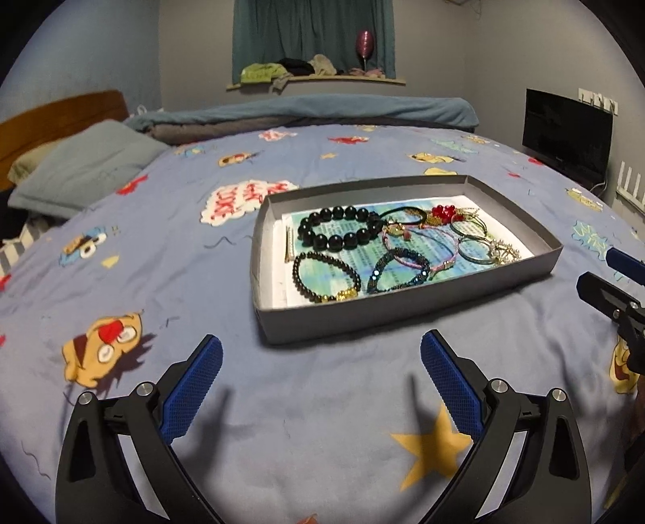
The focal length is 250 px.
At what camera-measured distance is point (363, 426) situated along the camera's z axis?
0.361ft

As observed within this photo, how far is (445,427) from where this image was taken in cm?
10.2

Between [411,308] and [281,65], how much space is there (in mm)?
2361

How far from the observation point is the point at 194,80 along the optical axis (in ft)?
5.019

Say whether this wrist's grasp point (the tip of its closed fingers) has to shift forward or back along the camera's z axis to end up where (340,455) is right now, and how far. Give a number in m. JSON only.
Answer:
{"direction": "back", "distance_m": 0.033}

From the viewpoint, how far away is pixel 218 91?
1.661 m

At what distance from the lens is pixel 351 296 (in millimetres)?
187

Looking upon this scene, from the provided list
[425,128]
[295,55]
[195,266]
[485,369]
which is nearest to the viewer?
[485,369]

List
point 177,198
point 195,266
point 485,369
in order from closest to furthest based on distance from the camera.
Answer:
point 485,369, point 195,266, point 177,198

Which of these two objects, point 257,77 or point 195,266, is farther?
point 257,77

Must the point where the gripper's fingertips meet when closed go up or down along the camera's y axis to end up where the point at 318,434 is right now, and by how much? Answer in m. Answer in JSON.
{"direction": "down", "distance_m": 0.052}

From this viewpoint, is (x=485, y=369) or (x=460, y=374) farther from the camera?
(x=485, y=369)

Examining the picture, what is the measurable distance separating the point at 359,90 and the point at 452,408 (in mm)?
2432

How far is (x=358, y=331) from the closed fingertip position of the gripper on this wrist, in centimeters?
4.2

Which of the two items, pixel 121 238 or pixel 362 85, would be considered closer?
pixel 121 238

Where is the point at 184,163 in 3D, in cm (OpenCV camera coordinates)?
(-40.6, -30.0, 60.3)

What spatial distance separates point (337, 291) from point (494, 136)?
88.88 inches

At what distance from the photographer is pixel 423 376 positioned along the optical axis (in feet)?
0.424

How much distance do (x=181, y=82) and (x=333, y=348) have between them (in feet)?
8.313

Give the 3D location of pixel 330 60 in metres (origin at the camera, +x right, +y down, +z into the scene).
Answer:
(0.087, -2.230, 2.011)

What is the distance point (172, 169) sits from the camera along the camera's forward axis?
0.564 meters

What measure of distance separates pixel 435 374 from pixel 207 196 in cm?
41.4

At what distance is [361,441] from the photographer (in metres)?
0.103

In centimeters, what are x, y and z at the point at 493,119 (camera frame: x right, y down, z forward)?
(145.9, -125.6, 146.3)

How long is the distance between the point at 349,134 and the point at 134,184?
0.702 metres

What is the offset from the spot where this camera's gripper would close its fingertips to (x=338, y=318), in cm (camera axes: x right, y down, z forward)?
(1.0, -0.2, 2.1)

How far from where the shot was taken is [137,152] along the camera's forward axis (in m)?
0.688
